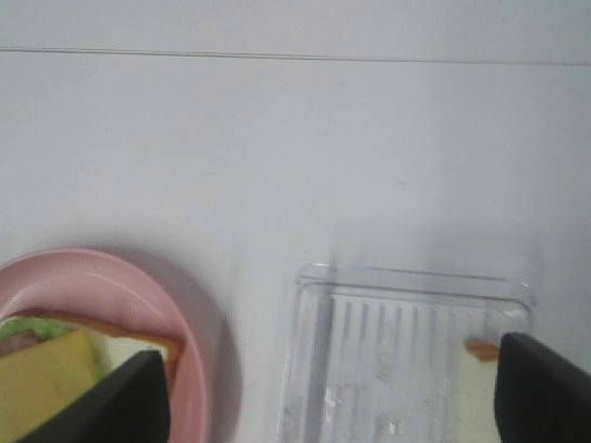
If the sandwich at 41,359 marks the destination, how far should the pink plate at 83,281 travel left/right, up/down and forward/back as the camera sees it?
[1] 1.4 centimeters to the left / 4.7 centimeters up / 2.6 centimeters back [2] 1.4 centimeters to the left / 4.7 centimeters down / 2.6 centimeters back
[2]
Would a straight-line move of 46 centimeters from the gripper's fingertips be enough to reach the bread slice at 114,345?
[1] No [2] Yes
[2]
